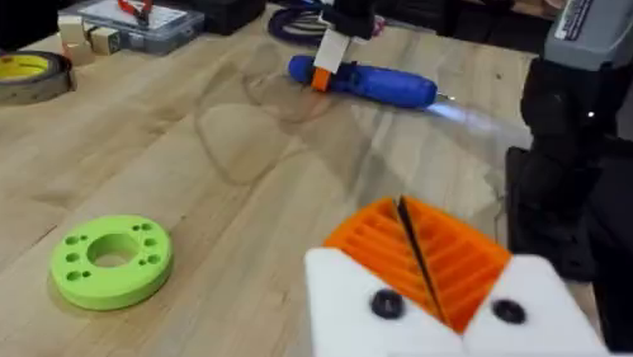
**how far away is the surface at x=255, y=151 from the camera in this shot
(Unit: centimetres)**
51.6 cm.

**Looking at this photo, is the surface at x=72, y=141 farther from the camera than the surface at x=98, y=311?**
Yes.

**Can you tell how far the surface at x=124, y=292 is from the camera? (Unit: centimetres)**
31.9 cm.

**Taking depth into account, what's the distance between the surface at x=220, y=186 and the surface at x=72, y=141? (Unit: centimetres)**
17.9 cm.

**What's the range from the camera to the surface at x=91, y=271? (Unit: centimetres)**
32.7 cm.

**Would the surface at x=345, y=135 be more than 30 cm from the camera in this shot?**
Yes.

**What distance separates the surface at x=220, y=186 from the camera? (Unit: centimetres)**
45.9 cm.

